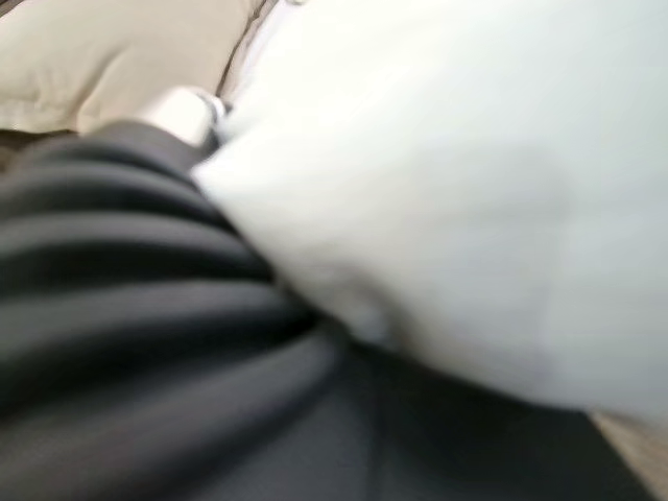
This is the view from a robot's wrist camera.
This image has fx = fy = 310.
How long would a straight line from pixel <82, 29> to pixel <46, 129> be in cm? Tell me briefly. Approximately 14.6 centimetres.
Distance of pixel <112, 52> relative to pixel <75, 129> in cm? Tell me briefly. Roughly 11.9 centimetres in a straight line.
Give me the range from the camera to pixel <82, 29>. (Unit: cm) Tell me briefly. Depth: 40.7 centimetres.
What is the depth value of pixel <97, 64> in cm? Tell me briefly. 41.5 centimetres or so.
Quick one: depth of pixel <75, 129> in cm? Tell me briefly. Depth: 44.2 centimetres.
What is the direct line distance between pixel <90, 71> and pixel <17, 122> in cm? Tell me briefly. My estimate is 13.2 centimetres.
I'd like the distance from the camera to pixel <112, 52>. (Unit: cm) Tell me briefly. It's roughly 41.6 centimetres from the lens.
